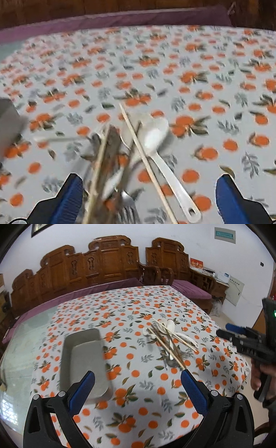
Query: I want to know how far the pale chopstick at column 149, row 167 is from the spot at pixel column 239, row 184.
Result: Somewhere around 114 mm.
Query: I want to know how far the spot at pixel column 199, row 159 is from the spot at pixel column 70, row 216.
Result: Somewhere around 233 mm.
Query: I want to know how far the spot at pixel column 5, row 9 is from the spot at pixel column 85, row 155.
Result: Somewhere around 1709 mm.
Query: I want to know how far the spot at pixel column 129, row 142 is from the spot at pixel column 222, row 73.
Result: Somewhere around 245 mm.
